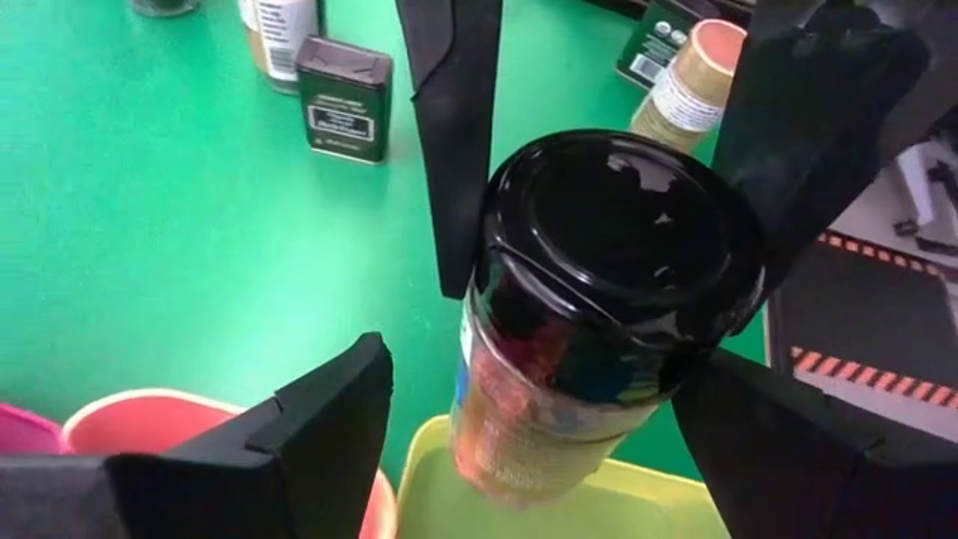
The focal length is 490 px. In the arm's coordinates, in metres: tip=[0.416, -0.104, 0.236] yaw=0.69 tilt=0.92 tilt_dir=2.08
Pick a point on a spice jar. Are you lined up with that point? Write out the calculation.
Spice jar: pixel (614, 285)
Where the gripper would land if it went straight down: (528, 358)
Error right in the picture ≈ -0.003 m
Error up in the picture ≈ -0.008 m, after correcting for the viewing angle (in raw pixels, the point is above the landing spot)
Picture right, in the arm's axes = (cos(yaw), sin(yaw)) = (cos(0.69), sin(0.69)) = (0.771, 0.637)
Picture up, in the arm's axes = (-sin(yaw), cos(yaw)) = (-0.637, 0.771)
Move = error right × picture right + error up × picture up = -0.003 × (0.771, 0.637) + (-0.008) × (-0.637, 0.771) = (0.003, -0.008) m
Target = tip + move = (0.416, -0.104) + (0.003, -0.008) = (0.419, -0.112) m
Distance to move = √(0.003² + (-0.008)²) = 0.009 m
Lined up (within 0.02 m)? 0.009 < 0.02, so yes
